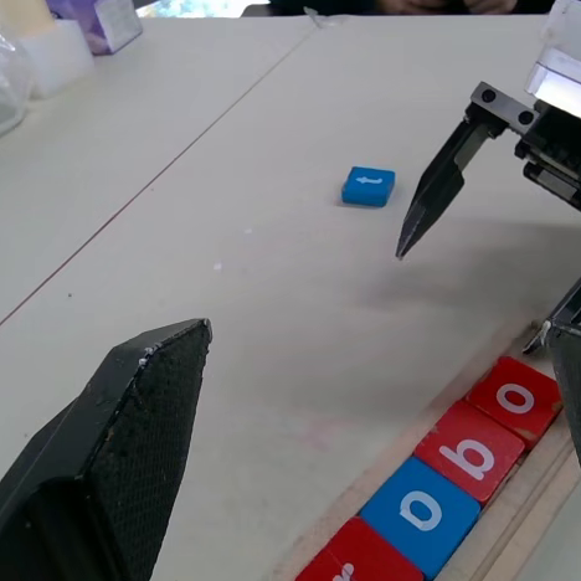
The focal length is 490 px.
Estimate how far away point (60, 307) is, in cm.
26.9
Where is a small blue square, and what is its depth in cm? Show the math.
Position in the image: (420, 512)
Opposite edges: (386, 481), (457, 545)
Apparent span = √((457 - 386)² + (545 - 481)²) = 96 px
Real span ≈ 3.2 cm
Distance = focal length × real span / apparent span = 490 × 3.2 / 96 = 16.3 cm
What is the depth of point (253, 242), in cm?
29.7
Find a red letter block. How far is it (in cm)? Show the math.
Position in the image: (522, 397)
Opposite edges: (488, 374), (550, 421)
Apparent span = √((550 - 488)² + (421 - 374)²) = 78 px
Real span ≈ 3.1 cm
Distance = focal length × real span / apparent span = 490 × 3.1 / 78 = 19.5 cm
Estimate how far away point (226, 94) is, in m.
0.47
